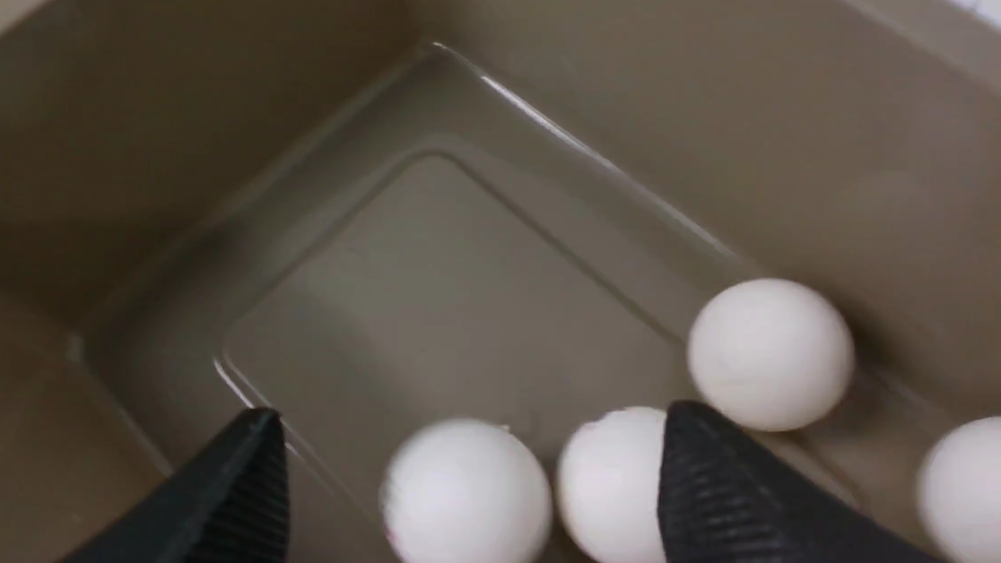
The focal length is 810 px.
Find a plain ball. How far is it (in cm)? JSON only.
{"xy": [771, 342], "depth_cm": 20.2}
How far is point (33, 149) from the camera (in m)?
0.21
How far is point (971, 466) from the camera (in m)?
0.19
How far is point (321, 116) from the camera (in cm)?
27.5
